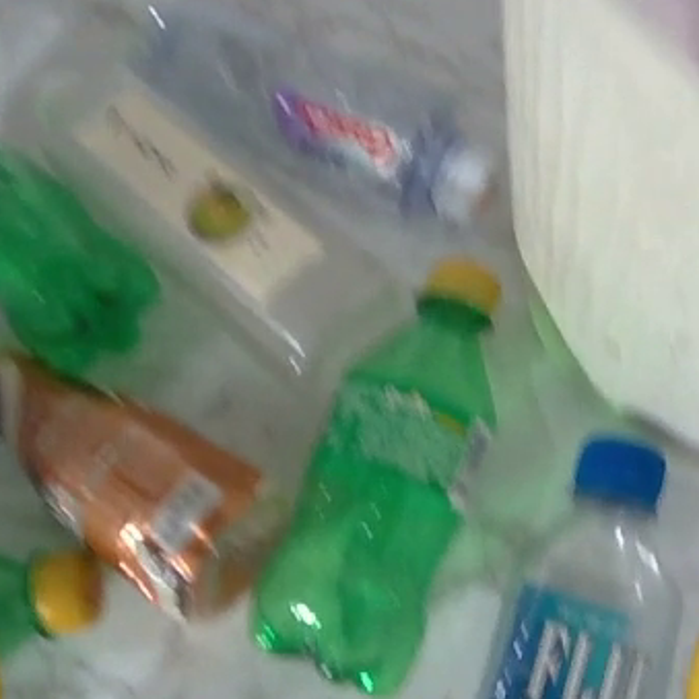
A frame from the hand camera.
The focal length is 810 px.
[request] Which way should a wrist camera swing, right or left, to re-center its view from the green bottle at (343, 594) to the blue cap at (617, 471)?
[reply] right
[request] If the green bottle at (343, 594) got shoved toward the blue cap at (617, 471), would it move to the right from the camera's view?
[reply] yes
